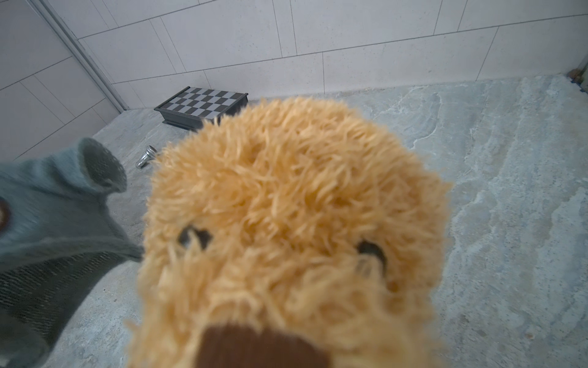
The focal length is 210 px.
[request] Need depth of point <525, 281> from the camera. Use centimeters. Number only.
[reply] 19.4
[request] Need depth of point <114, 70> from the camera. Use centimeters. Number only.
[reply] 66.3
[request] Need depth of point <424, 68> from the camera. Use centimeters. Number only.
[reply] 43.4
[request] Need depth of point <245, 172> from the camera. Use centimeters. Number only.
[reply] 6.8
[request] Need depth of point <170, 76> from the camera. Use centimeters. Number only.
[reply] 62.1
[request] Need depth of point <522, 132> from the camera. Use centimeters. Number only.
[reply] 30.0
